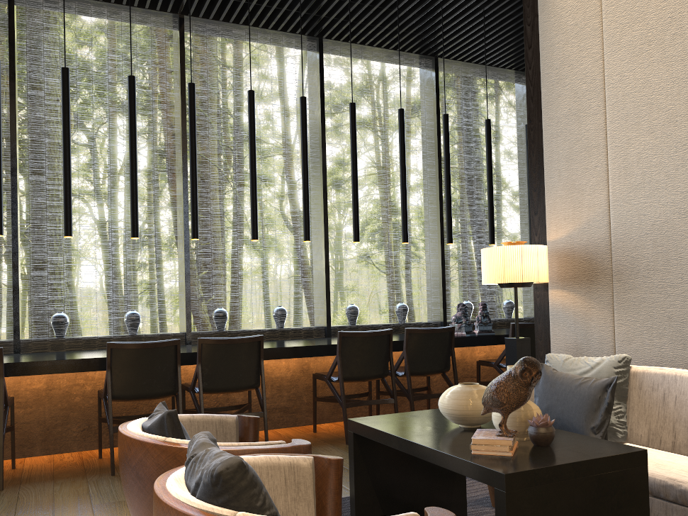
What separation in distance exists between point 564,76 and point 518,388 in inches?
93.2

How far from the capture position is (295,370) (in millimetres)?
5274

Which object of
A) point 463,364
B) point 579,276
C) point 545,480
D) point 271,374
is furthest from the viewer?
point 463,364

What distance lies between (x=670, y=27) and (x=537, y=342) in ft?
5.99

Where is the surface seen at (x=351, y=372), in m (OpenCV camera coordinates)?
(0.06, 0.86, 4.69)

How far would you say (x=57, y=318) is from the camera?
224 inches

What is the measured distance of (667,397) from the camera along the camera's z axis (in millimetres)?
2708

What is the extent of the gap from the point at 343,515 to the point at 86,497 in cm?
148

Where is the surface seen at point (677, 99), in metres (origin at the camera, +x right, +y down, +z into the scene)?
(1.59, -0.75, 3.04)

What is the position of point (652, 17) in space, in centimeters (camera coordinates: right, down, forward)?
(153, -119, 317)

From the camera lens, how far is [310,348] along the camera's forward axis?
16.4 ft

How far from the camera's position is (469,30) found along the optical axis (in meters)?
6.95

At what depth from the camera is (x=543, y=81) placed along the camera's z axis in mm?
3854

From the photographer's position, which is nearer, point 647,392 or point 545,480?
point 545,480

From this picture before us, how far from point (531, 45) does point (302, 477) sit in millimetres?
3155

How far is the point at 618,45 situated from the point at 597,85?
22 cm

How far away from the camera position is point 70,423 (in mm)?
4507

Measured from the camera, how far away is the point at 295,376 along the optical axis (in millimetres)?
5269

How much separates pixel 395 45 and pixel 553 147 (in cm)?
391

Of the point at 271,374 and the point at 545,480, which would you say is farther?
the point at 271,374

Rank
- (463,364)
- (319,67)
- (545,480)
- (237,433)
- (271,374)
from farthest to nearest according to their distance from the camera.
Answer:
1. (319,67)
2. (463,364)
3. (271,374)
4. (237,433)
5. (545,480)

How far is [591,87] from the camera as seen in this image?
3513 millimetres

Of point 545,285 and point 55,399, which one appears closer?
point 545,285
